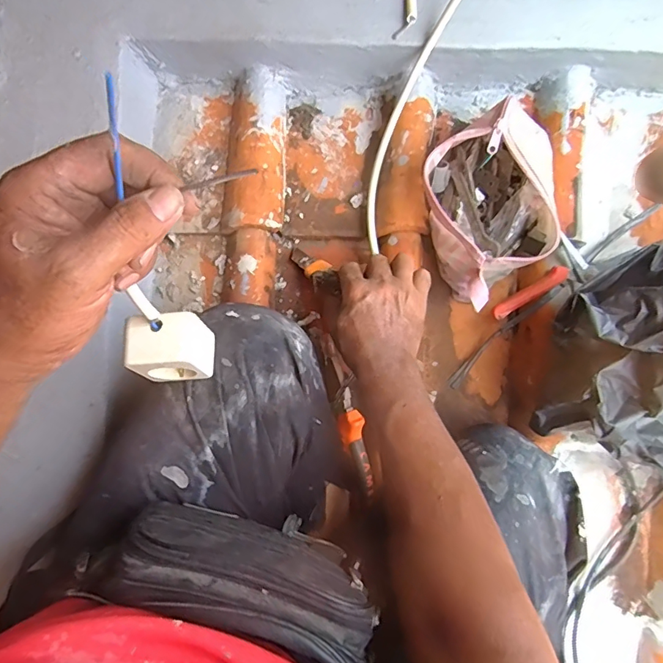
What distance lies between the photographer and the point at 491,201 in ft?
1.790

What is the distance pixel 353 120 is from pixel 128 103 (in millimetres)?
264

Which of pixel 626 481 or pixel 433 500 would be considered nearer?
pixel 433 500

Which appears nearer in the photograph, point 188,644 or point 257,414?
point 188,644

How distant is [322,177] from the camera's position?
0.583 m

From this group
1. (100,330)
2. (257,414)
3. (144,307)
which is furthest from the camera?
(100,330)

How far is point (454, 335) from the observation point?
0.587 m

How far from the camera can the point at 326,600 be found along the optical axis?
0.308m

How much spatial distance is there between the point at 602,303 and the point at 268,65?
45.1 centimetres

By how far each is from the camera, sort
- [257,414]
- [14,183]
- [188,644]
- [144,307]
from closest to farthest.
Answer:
[14,183]
[188,644]
[144,307]
[257,414]

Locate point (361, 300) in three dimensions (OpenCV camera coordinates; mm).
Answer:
(30, -31, 467)

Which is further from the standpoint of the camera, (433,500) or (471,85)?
(471,85)

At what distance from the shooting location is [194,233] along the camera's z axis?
58.3cm

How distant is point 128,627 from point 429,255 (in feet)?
1.532

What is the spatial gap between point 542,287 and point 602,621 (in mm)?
427

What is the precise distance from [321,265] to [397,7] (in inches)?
11.49

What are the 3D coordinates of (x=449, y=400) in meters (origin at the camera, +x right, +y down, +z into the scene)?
(0.147, 0.086, 0.577)

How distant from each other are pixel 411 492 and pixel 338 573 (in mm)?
80

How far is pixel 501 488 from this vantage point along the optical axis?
1.426ft

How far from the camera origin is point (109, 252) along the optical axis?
0.736 ft

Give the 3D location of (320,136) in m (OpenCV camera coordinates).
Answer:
(-0.014, -0.245, 0.586)

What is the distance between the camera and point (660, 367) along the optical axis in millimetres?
419

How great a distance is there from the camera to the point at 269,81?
558 mm
